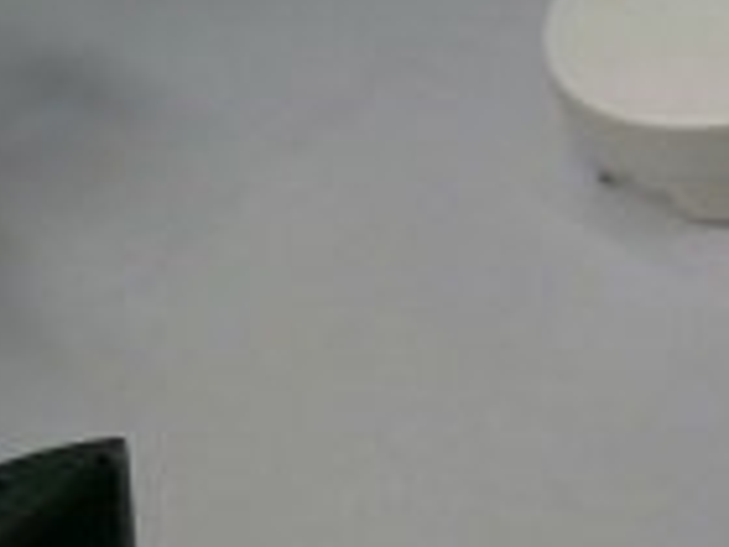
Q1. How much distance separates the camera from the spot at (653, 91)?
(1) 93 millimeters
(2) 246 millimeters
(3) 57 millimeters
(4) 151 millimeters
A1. (2) 246 millimeters

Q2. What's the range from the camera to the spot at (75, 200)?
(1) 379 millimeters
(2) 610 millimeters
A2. (1) 379 millimeters

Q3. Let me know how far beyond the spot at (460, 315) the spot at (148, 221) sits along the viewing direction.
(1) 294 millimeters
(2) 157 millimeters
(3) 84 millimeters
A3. (3) 84 millimeters

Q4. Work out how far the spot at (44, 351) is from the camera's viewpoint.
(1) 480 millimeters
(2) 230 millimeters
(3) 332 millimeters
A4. (3) 332 millimeters

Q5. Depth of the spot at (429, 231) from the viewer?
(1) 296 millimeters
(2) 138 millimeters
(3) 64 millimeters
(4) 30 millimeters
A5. (1) 296 millimeters

